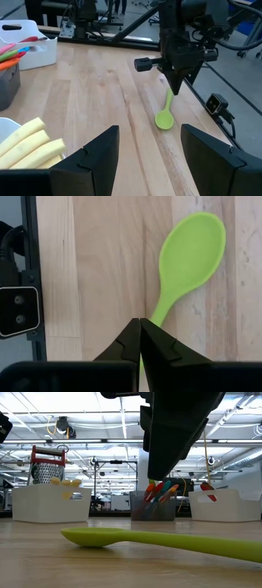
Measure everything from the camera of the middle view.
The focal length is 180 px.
Input: Where do I need to move, side to side and up and down, to be pointing at the lime green spoon at (191,250)?
Output: 4.6 centimetres right, 4.0 centimetres up.
Input: i need the depth for the lime green spoon at (191,250)
Output: About 14.1 centimetres.
